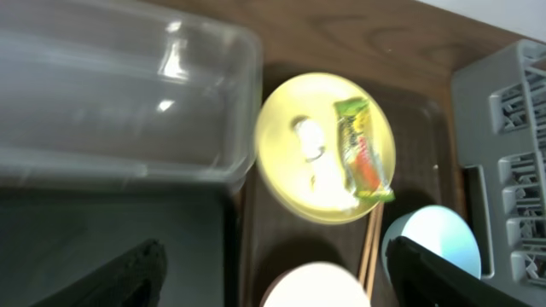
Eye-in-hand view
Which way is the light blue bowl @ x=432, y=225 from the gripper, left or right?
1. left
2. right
2
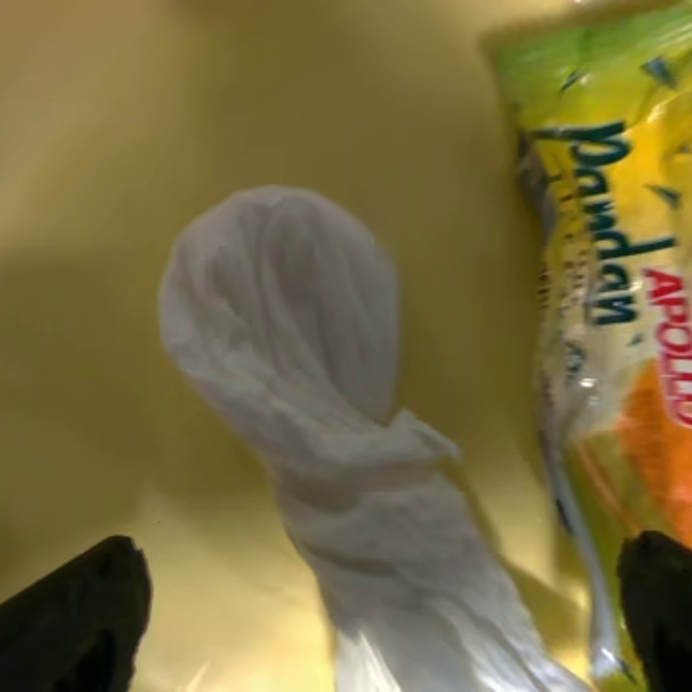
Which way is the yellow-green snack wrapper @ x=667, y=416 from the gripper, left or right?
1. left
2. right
2
